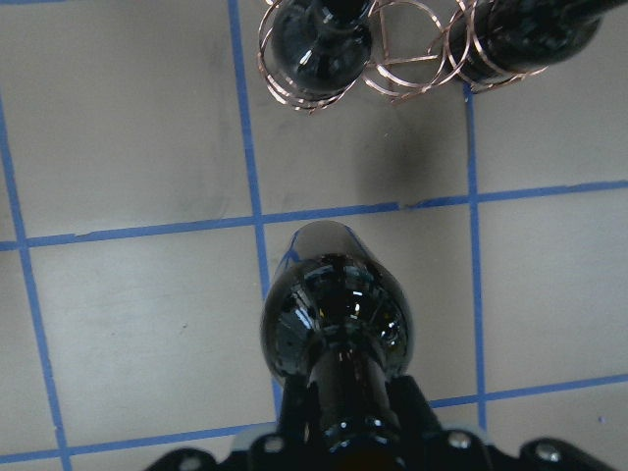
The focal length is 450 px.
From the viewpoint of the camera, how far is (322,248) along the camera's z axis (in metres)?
0.228

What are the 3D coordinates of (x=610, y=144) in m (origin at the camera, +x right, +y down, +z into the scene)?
(0.324, -0.098, 0.503)

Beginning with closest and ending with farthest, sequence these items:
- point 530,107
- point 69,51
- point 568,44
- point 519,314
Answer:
1. point 568,44
2. point 69,51
3. point 530,107
4. point 519,314

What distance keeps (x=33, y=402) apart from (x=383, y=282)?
0.477m

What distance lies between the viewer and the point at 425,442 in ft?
0.380

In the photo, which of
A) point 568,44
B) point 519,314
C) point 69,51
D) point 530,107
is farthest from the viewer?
point 519,314

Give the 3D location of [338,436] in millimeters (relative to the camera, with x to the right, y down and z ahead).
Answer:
(5, 51, 114)

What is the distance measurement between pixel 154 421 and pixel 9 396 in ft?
0.515

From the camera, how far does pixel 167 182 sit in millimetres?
469

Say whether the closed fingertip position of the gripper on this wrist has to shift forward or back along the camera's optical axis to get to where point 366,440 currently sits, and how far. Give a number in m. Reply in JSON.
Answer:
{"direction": "back", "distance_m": 0.049}

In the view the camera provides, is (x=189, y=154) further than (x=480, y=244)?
No

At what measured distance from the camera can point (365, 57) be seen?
312 millimetres

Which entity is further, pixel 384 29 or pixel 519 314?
pixel 519 314

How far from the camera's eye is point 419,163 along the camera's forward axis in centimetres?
48.8

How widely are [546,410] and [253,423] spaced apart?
1.147ft

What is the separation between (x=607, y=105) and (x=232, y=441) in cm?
56.4

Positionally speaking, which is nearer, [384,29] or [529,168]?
[384,29]

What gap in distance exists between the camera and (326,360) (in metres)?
0.155

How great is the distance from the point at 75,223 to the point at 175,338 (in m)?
0.159

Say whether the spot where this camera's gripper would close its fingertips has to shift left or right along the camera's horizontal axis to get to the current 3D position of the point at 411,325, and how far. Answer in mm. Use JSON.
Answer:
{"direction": "right", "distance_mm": 31}

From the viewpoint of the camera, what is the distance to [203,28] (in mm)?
451

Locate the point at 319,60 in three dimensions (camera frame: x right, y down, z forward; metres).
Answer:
(0.000, -0.114, 0.301)

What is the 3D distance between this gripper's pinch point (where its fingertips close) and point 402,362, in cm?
4.4

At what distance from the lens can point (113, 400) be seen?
19.67 inches

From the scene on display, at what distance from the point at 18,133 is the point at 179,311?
0.240 m

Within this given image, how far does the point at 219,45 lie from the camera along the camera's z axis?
45.4 centimetres

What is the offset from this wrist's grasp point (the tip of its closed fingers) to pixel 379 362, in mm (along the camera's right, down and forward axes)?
(10, -14, 1)
